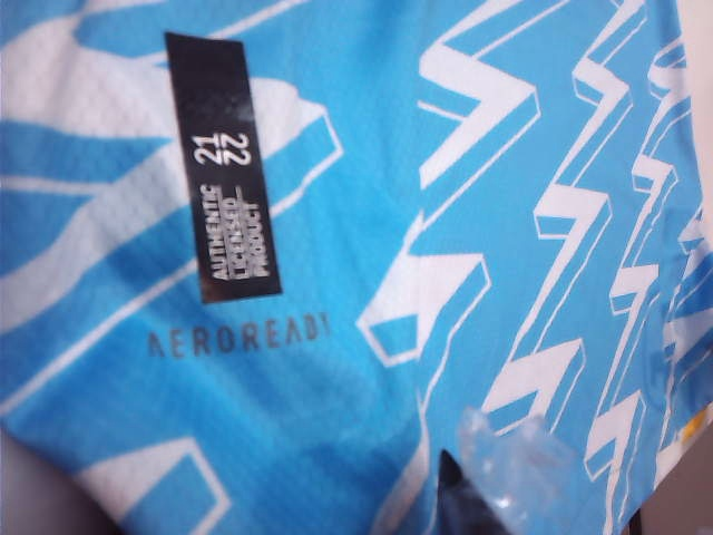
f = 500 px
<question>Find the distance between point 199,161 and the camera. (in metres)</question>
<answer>0.09 m</answer>
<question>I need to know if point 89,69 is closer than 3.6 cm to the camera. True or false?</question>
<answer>false</answer>
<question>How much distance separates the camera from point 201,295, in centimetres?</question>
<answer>9 cm</answer>
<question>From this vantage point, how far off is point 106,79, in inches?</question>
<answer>3 in</answer>
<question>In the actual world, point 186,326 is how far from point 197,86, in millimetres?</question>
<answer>44 mm</answer>
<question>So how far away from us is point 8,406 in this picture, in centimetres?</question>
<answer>7 cm</answer>
